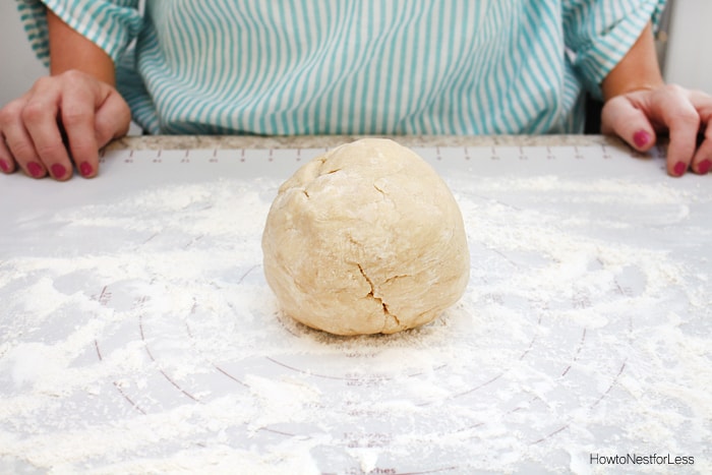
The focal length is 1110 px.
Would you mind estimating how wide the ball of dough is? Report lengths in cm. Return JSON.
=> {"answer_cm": 13.5}
